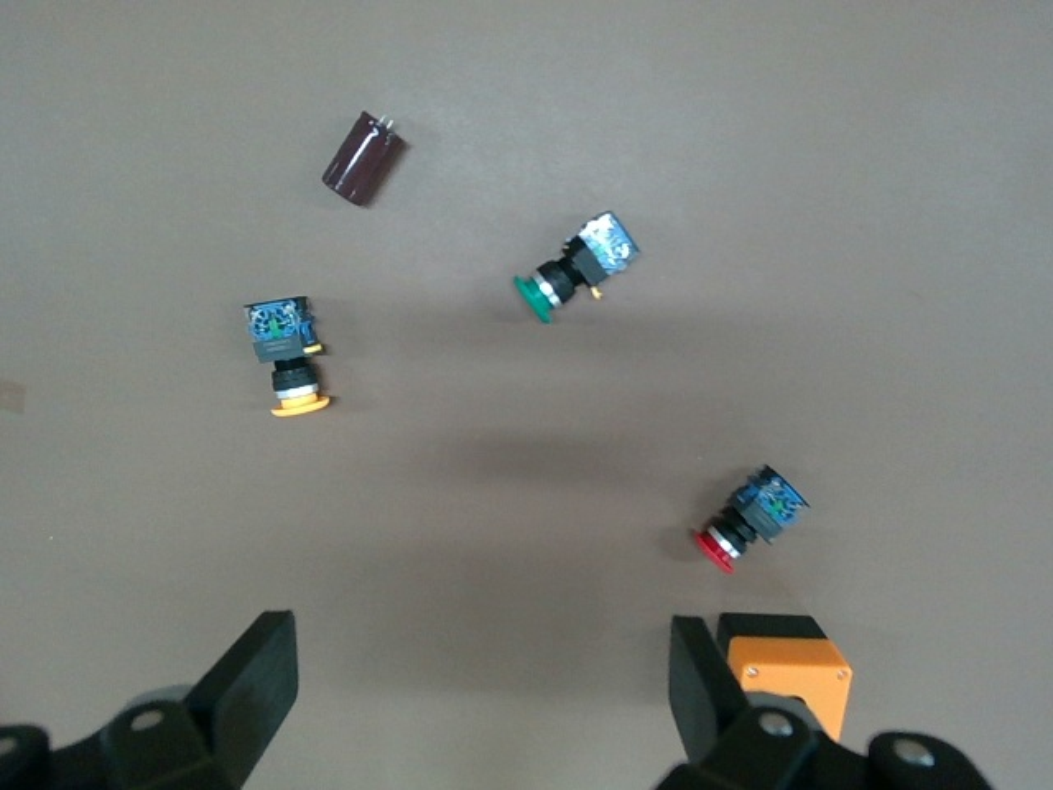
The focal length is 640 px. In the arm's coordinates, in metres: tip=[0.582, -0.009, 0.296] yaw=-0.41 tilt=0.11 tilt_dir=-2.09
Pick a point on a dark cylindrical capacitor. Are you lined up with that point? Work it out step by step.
Dark cylindrical capacitor: pixel (367, 155)
Going straight down, the gripper lands at: (516, 385)
Offset right in the picture ~ -0.090 m
Offset up in the picture ~ 0.153 m
Picture right, in the arm's axes = (cos(yaw), sin(yaw)) = (cos(-0.41), sin(-0.41)) = (0.917, -0.399)
Picture up, in the arm's axes = (-sin(yaw), cos(yaw)) = (0.399, 0.917)
Move = offset right * picture right + offset up * picture up = -0.090 * (0.917, -0.399) + 0.153 * (0.399, 0.917) = (-0.021, 0.176) m
New position = tip + move = (0.582, -0.009) + (-0.021, 0.176) = (0.561, 0.167) m
Length of the move = sqrt((-0.021)**2 + 0.176**2) = 0.177 m
Lined up (within 0.02 m)? 0.177 >= 0.02, so no
